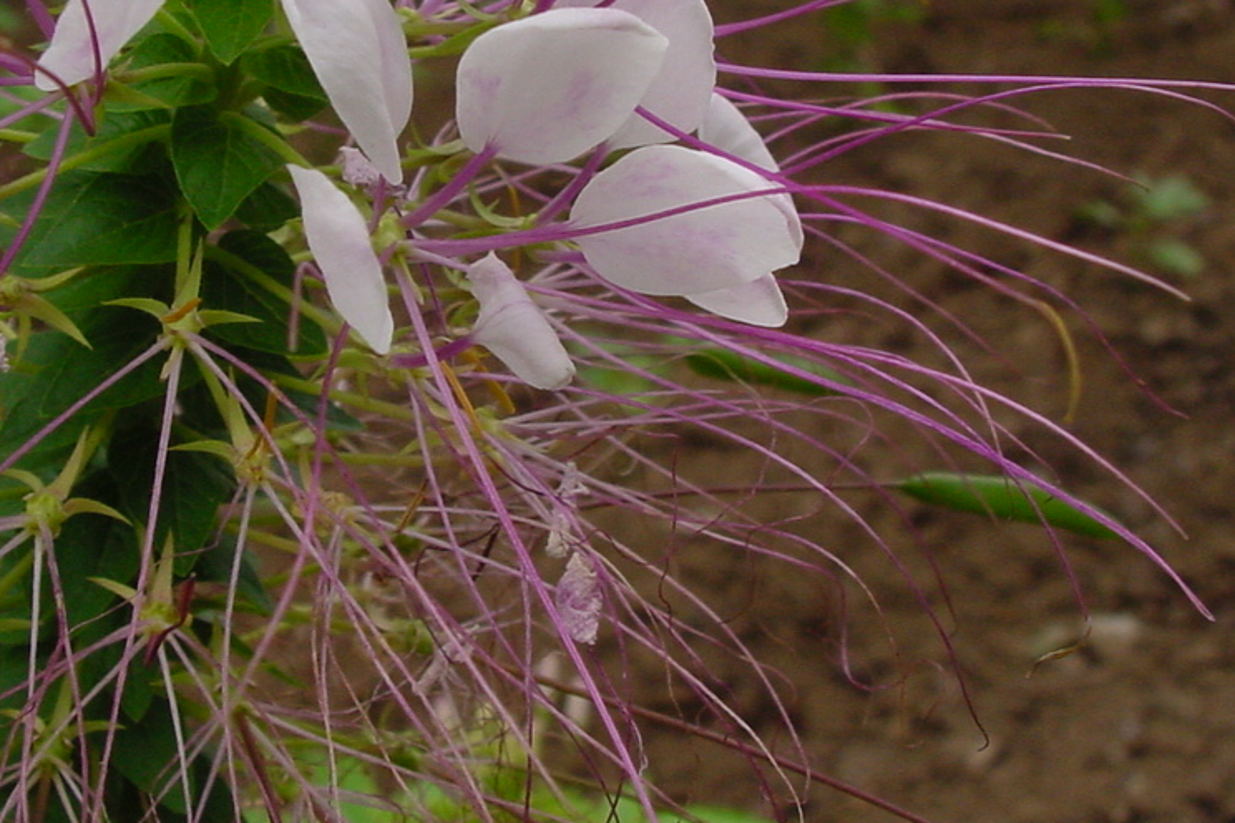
To fit around the green seed pod at (1001, 501), the fingers should spread 0.2 inches.
From where the picture was taken, the green seed pod at (1001, 501) is about 9.4 inches away.
End to end, the green seed pod at (1001, 501) spans about 1.0 inches.
